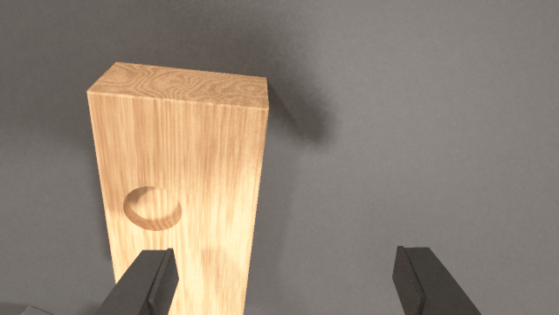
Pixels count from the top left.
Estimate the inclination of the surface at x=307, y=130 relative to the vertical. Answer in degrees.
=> 90°
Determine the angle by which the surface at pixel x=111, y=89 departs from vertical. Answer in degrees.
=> 1°
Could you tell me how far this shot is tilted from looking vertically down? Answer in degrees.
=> 32°
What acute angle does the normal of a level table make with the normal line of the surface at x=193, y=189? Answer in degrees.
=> 0°
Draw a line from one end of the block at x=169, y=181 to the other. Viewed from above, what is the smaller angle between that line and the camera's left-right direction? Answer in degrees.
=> 83°
